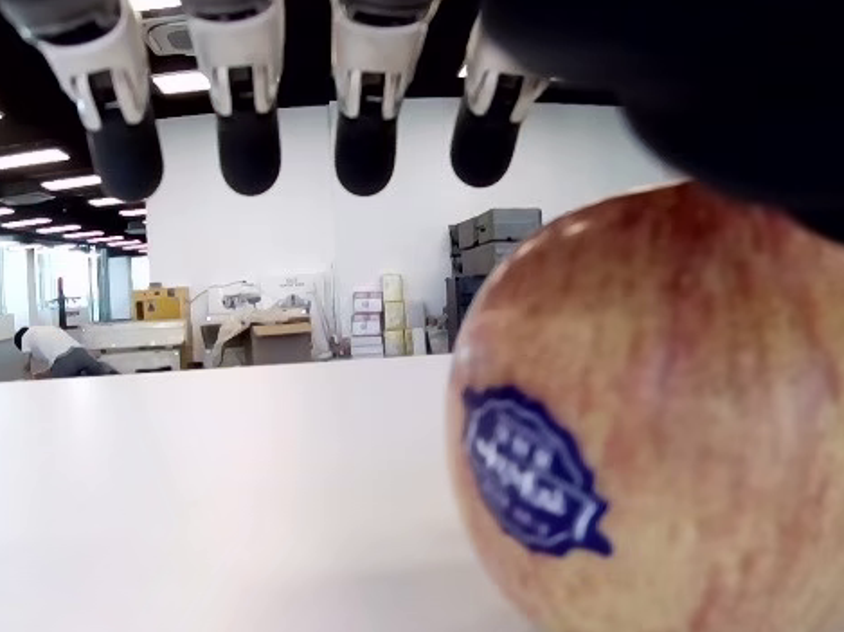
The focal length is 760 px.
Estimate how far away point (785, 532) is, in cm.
7.0
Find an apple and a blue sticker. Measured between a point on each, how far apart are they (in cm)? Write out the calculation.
Apple: pixel (688, 406), depth ≈ 7.2 cm
Blue sticker: pixel (531, 474), depth ≈ 8.5 cm
Offset across the image ≈ 1.6 cm
Depth offset = 8.5 − 7.2 = 1.3 cm
Distance = √(offset across the image² + depth offset²) = √(1.6² + 1.3²) = 2.1 cm
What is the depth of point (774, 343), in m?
0.068
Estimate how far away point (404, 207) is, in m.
4.907
